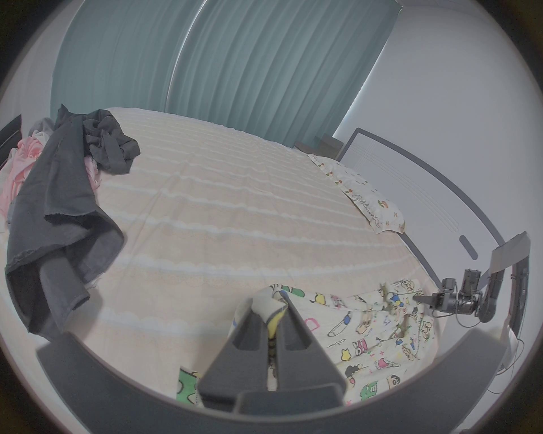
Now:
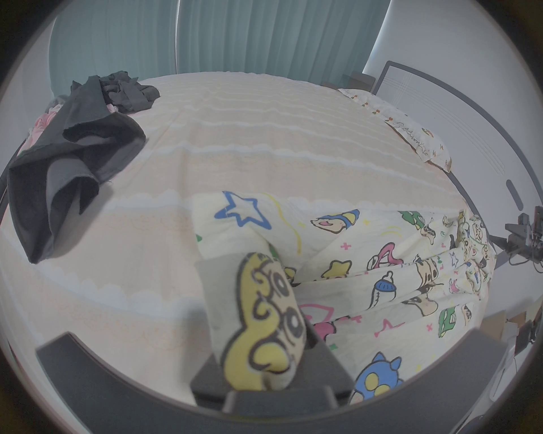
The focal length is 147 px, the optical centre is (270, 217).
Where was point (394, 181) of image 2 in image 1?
[338, 278]
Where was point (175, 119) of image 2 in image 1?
[152, 209]
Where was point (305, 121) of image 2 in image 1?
[268, 218]
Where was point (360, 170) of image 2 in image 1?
[307, 278]
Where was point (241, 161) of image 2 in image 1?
[210, 285]
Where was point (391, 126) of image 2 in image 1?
[350, 198]
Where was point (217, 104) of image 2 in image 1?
[193, 190]
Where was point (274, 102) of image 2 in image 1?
[245, 189]
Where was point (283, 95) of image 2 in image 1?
[255, 174]
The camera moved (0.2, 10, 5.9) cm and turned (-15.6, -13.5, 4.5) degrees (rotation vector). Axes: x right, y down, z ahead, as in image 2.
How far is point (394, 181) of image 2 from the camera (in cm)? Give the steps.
Same point in image 1: (338, 278)
Lens distortion: too large to triangulate
Depth by eye ~ 19.7 cm
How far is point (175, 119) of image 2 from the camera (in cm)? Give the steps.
Same point in image 1: (152, 209)
Lens distortion: too large to triangulate
Depth by eye ~ 19.0 cm
